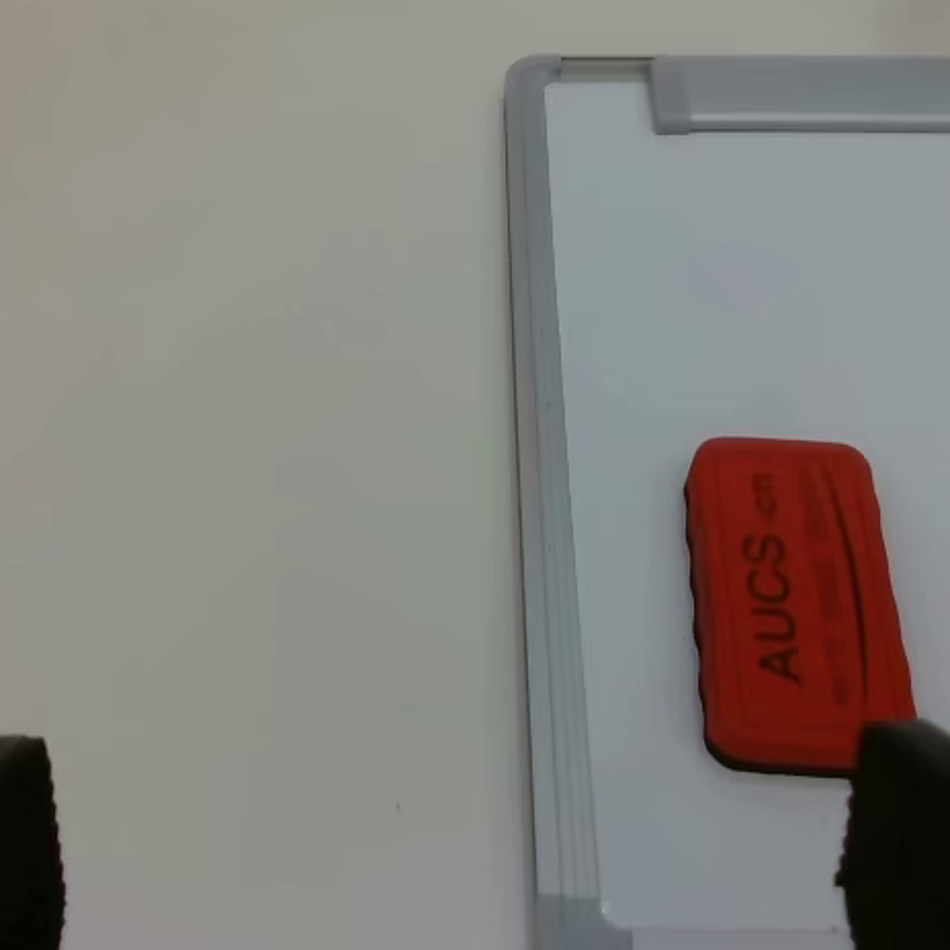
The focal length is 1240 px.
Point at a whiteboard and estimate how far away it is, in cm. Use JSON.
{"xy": [652, 295], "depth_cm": 48.3}
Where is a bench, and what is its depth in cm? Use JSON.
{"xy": [138, 418], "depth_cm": 44.9}
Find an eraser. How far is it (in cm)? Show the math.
Position in the image: (799, 609)
Opposite edges: (695, 615), (893, 598)
Apparent size = sqrt((893 - 695)^2 + (615 - 598)^2) = 199 px
Physical size ≈ 5.7 cm
Depth = focal length * physical size / apparent size = 1240 * 5.7 / 199 = 35.5 cm
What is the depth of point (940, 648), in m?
0.394
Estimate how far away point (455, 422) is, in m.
0.448
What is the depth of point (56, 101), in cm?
55.4
